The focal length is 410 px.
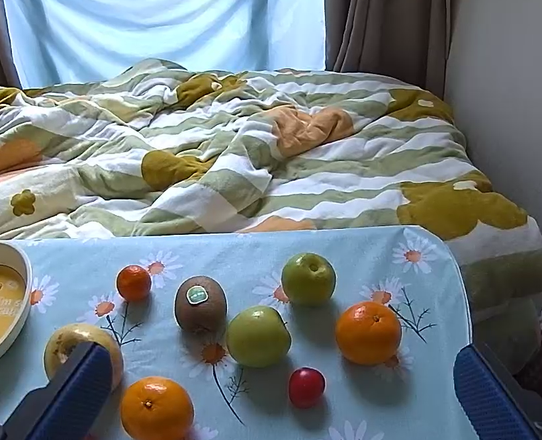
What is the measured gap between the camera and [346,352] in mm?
335

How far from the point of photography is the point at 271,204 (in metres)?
0.822

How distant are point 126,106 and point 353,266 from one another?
0.932 meters

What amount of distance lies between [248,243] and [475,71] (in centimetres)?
102.1

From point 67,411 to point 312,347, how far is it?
301 millimetres

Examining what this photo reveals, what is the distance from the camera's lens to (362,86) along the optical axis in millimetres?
1221

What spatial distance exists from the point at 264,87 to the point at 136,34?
67.2 centimetres

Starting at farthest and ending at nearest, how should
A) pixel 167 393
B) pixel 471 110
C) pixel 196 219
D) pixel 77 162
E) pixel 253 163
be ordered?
pixel 471 110, pixel 77 162, pixel 253 163, pixel 196 219, pixel 167 393

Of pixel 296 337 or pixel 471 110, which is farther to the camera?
pixel 471 110

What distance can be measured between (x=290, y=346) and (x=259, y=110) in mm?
858

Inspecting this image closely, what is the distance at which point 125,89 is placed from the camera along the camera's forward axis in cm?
123.8

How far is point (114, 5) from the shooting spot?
1371 mm

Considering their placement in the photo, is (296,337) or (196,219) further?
(196,219)

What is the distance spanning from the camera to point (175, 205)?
71.0 centimetres

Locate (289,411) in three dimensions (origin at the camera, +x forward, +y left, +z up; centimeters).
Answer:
(31.4, -1.5, -16.0)

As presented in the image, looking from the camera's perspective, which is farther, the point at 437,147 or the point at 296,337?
the point at 437,147

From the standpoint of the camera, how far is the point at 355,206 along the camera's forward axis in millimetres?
734

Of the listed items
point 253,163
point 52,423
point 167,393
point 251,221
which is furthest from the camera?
point 253,163

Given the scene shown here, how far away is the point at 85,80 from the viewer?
60.92 inches

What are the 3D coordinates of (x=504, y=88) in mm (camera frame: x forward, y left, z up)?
(934, -631, 362)

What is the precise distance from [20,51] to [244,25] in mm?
962

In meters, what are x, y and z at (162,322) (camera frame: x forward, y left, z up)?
(0.388, 0.109, -0.102)

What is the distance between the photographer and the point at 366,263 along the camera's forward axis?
438 mm
